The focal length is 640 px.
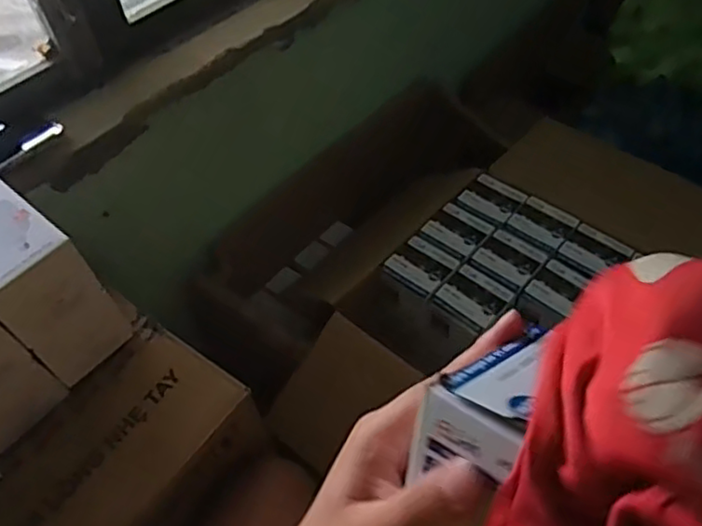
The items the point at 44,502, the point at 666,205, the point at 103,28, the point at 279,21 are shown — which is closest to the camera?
the point at 44,502

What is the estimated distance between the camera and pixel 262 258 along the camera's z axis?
3.297ft

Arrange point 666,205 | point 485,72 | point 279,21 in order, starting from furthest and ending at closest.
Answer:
point 485,72 → point 666,205 → point 279,21

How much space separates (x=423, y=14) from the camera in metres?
1.046

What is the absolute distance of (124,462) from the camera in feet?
1.974

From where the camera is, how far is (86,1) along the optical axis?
71.7 centimetres

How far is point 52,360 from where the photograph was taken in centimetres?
60.5

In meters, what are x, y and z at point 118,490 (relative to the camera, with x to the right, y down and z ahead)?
(-0.209, 0.206, 0.585)

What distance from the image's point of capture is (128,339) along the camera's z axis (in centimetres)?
67.3

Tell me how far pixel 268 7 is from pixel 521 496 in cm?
76.3

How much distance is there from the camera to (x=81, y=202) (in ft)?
2.379

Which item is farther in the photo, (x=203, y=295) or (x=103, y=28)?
(x=203, y=295)

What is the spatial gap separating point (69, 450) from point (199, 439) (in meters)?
0.123

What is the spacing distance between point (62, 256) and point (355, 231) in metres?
0.534

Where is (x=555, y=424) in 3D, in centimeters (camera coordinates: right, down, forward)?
(6.9, 5.5, 21.4)

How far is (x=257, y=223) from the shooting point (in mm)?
963

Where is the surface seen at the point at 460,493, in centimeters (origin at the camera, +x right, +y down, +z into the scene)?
(4.2, 9.0, 24.7)

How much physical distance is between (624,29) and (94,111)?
3.121ft

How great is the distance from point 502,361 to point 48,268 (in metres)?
0.418

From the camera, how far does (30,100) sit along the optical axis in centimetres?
72.8

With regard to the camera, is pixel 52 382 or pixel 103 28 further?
pixel 103 28

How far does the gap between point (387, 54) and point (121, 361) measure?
65.8 cm
